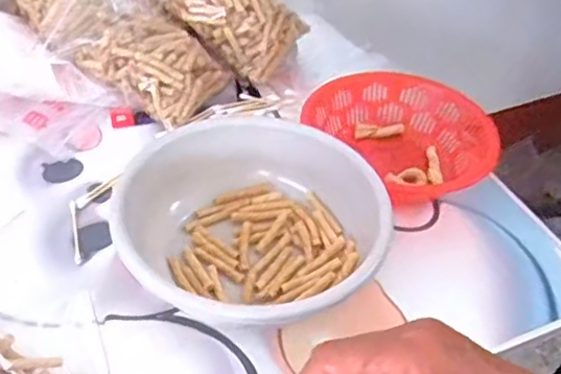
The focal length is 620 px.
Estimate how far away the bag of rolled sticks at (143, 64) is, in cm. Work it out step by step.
Edge pixels: (104, 28), (209, 102)
Real size ≈ 12.5 cm
Size in the image = √((209 - 104)² + (102 - 28)²) = 128 px
Distance = focal length · real size / size in the image = 620 · 12.5 / 128 = 60.5 cm
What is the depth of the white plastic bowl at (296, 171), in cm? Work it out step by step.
Edge pixels: (109, 220), (393, 220)
Real size ≈ 21.1 cm
Size in the image = 393 - 109 = 284 px
Distance = focal length · real size / size in the image = 620 · 21.1 / 284 = 46.1 cm
